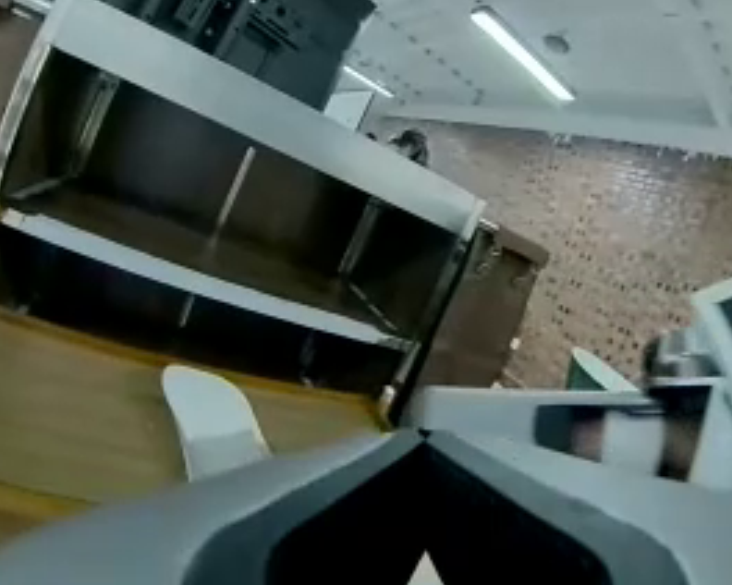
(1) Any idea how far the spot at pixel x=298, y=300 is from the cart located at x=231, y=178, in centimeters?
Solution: Roughly 41.9cm.
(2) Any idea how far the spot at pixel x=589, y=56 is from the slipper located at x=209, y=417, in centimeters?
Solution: Roughly 413.4cm.
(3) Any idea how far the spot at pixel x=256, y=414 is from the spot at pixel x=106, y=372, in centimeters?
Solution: Roughly 21.5cm.
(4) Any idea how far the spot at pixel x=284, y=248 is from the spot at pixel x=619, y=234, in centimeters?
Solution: Roughly 323.9cm.
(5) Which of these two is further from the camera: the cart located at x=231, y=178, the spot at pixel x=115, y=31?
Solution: That would be the cart located at x=231, y=178.
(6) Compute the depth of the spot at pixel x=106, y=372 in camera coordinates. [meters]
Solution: That's 0.524m.
